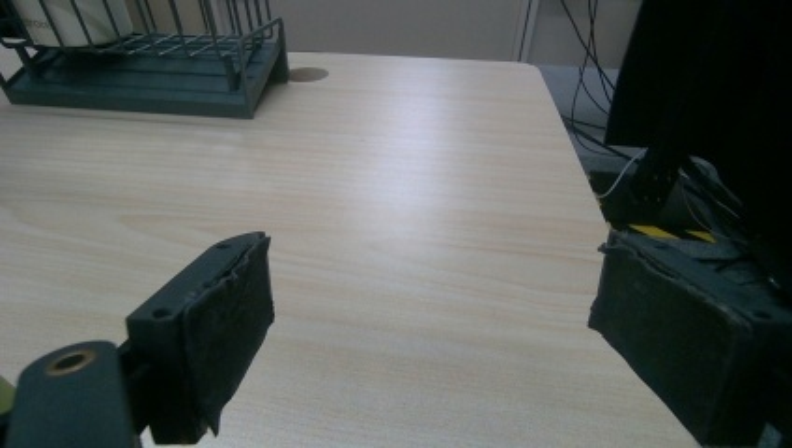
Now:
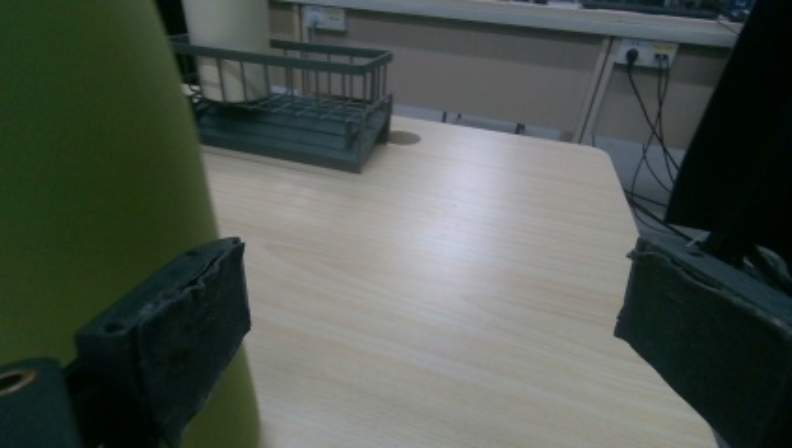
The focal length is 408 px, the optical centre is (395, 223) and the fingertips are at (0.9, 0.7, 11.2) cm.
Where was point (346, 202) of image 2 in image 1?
[236, 154]
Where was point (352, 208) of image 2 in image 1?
[244, 160]
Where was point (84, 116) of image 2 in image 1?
out of view
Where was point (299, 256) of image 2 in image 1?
[167, 225]
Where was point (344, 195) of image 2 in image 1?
[234, 146]
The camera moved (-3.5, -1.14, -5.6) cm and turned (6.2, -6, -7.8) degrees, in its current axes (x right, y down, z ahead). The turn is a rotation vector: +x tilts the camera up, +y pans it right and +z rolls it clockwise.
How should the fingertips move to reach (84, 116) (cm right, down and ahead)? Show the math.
Match in image 1: out of view, so can't triangulate
Estimated depth ≈ 8.1 cm
Right of the camera = (x - centre x) * depth / focal length = (84 - 395) * 8.1 / 408 = -6.2 cm
Down from the camera = (y - centre y) * depth / focal length = (116 - 223) * 8.1 / 408 = -2.1 cm
Offset = (right, down, depth) - fingertips = (-6.2, -2.1, 8.1) - (0.9, 0.7, 11.2) = (-7.1, -2.8, -3.1) cm
Between the fingers? no
